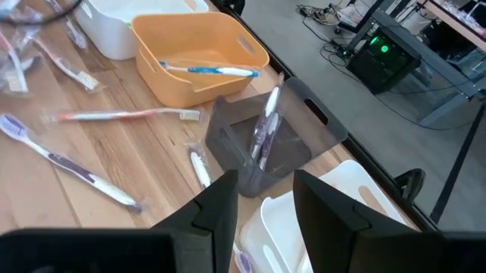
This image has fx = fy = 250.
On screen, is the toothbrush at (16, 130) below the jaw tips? No.
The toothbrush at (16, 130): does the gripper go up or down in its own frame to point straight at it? It's down.
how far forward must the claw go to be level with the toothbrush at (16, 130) 0.169 m ahead.
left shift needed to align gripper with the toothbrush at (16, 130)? yes
